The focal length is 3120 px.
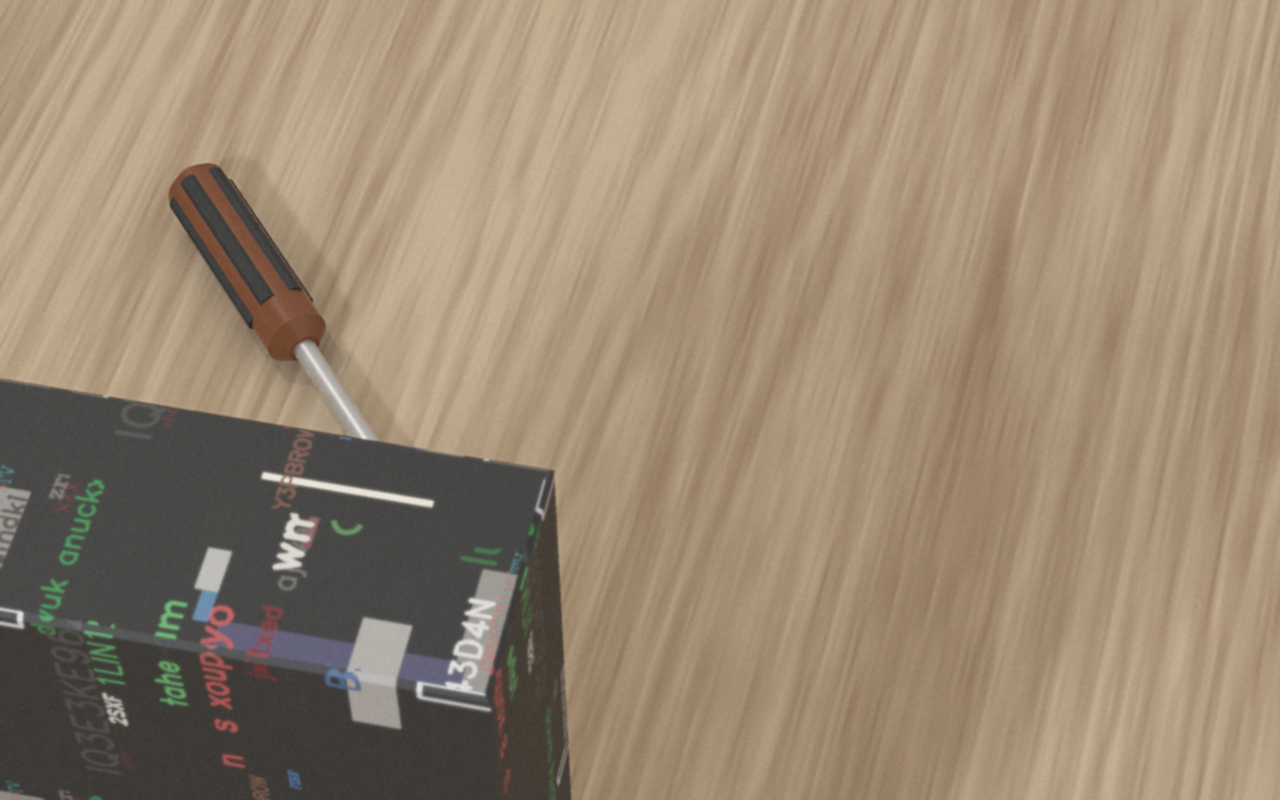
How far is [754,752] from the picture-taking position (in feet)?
1.85

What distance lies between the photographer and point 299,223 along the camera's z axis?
2.094ft

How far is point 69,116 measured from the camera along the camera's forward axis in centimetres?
65.6

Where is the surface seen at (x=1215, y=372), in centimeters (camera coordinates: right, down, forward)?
(11.3, -0.5, 61.4)

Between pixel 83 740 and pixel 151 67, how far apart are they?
0.29 meters

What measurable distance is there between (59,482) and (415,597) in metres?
0.05

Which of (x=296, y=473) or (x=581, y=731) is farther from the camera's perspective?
(x=581, y=731)

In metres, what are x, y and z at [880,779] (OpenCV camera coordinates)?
(0.043, 0.068, 0.560)

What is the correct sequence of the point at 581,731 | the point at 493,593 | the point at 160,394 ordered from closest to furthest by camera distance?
the point at 493,593 → the point at 581,731 → the point at 160,394

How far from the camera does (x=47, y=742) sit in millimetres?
396

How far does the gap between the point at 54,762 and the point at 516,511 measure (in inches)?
2.80

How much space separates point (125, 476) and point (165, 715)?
3.0 centimetres

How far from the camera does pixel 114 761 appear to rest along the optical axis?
0.40 metres

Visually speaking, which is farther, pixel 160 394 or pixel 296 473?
pixel 160 394

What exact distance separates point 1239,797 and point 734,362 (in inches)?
5.20

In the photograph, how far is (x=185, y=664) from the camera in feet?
1.22

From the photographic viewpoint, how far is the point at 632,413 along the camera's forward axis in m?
0.61

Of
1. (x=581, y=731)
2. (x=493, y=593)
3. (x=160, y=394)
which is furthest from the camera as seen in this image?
(x=160, y=394)

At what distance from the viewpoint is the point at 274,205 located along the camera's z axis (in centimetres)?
64.1

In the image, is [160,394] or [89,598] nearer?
[89,598]

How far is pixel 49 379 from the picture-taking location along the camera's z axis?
615 millimetres

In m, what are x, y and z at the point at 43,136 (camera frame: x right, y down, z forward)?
(-0.125, -0.055, 0.653)
